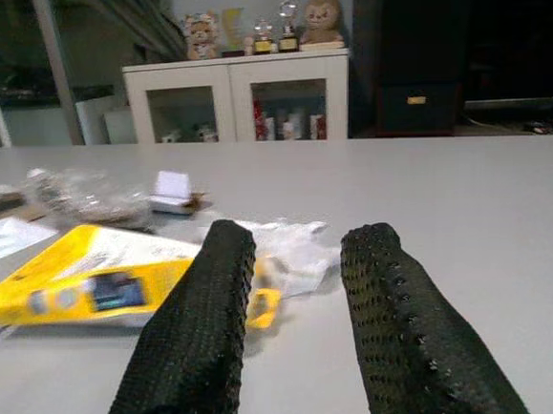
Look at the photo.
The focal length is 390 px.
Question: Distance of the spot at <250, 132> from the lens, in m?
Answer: 1.290m

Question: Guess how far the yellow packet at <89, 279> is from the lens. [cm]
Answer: 27.1cm

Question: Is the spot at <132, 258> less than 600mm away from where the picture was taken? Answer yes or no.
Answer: yes

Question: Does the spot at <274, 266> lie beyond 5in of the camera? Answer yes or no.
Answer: yes

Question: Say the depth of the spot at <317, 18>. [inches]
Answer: 53.7in

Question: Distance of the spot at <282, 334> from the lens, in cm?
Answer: 27.6cm

